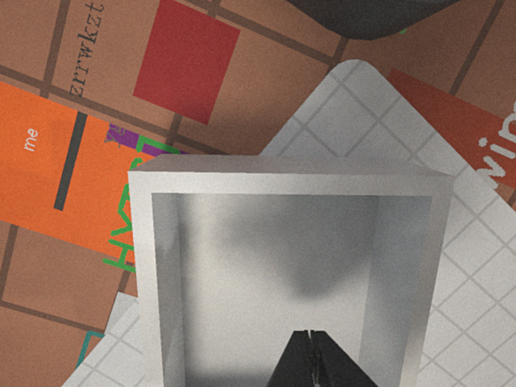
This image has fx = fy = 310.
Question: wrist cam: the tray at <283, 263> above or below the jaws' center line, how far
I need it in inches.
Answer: Up 1.0 inches

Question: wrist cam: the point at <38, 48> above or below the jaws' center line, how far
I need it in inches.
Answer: Up 4.6 inches

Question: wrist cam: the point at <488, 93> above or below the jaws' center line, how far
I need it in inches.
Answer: Up 4.0 inches

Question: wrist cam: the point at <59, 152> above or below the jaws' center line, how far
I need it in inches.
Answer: Up 3.0 inches

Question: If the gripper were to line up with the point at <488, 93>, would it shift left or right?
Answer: Right

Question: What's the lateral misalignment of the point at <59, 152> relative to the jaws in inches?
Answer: Left 4.1 inches

